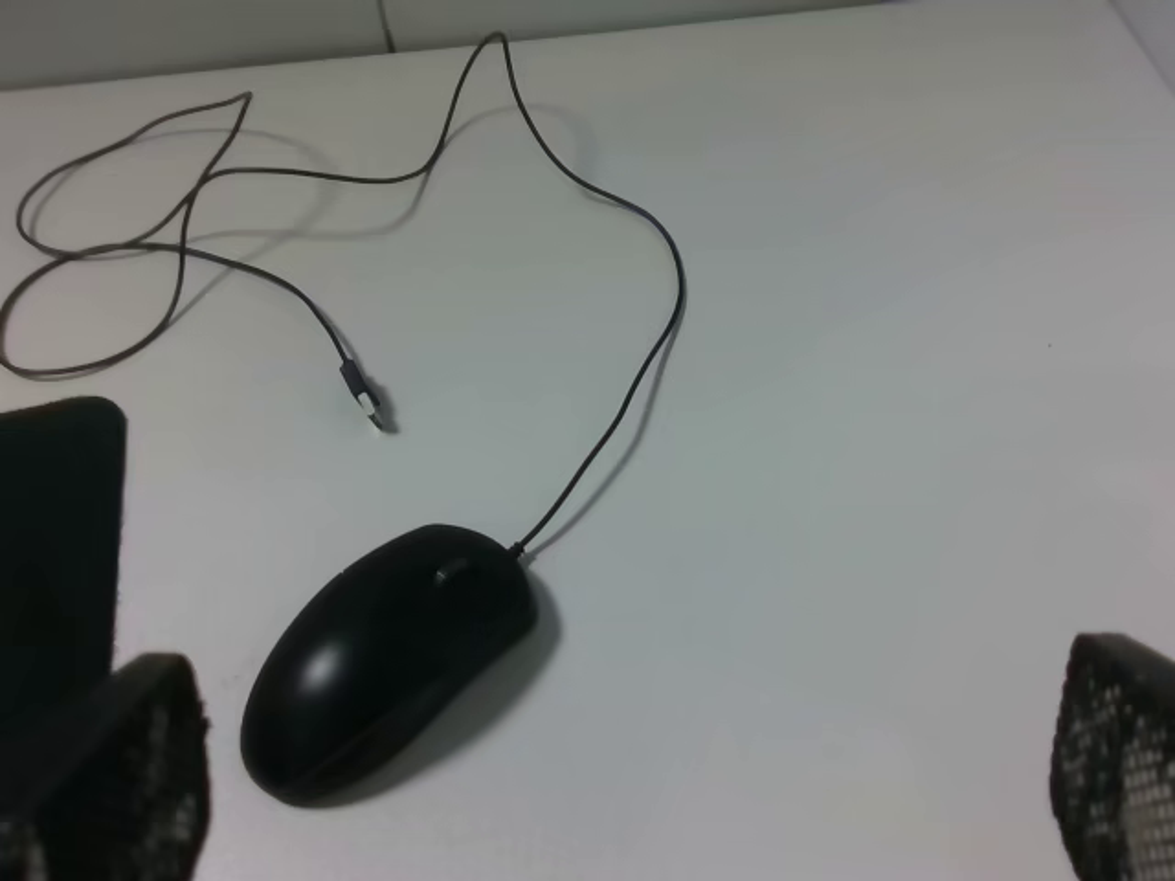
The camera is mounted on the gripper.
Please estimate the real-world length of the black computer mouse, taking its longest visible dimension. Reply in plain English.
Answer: 11.0 cm, roughly.
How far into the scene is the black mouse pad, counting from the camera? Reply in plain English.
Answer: The black mouse pad sits about 46.6 cm away.
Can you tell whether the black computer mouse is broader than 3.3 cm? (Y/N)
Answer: Y.
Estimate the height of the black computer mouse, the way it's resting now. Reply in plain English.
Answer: Its top is 4.1 cm up.
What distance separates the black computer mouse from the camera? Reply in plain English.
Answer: 37.1 cm from the camera.
